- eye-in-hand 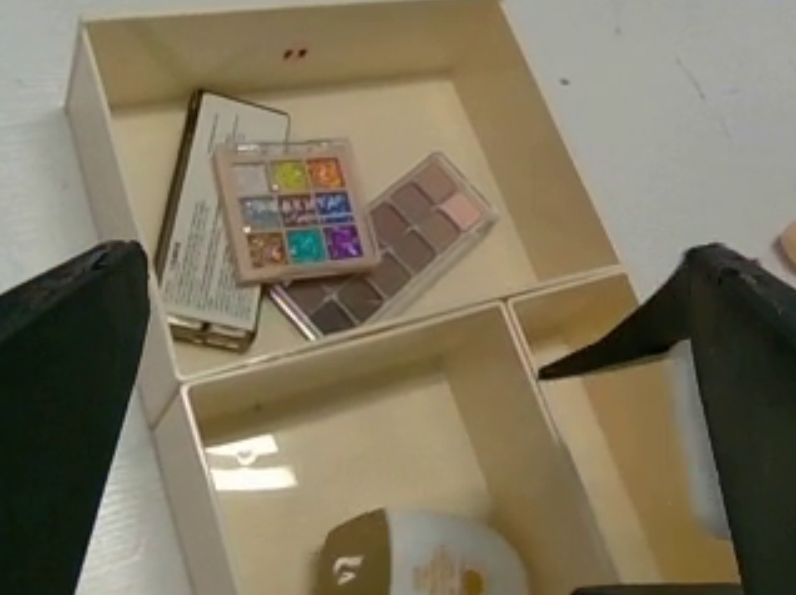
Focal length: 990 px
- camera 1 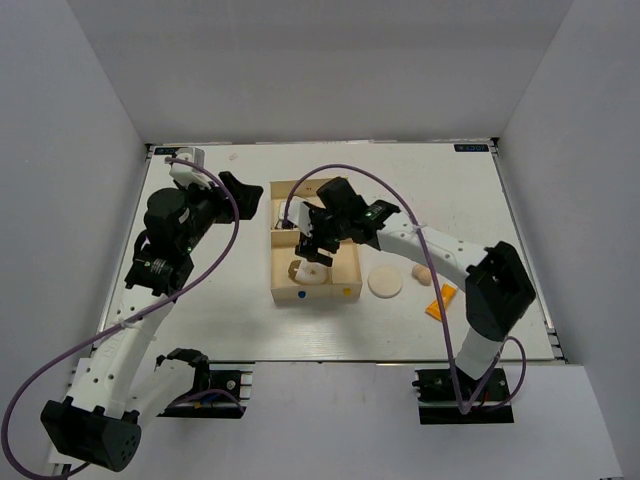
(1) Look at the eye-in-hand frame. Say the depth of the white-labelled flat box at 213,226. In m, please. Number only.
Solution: 0.463
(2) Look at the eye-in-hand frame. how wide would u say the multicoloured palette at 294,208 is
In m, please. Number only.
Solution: 0.070
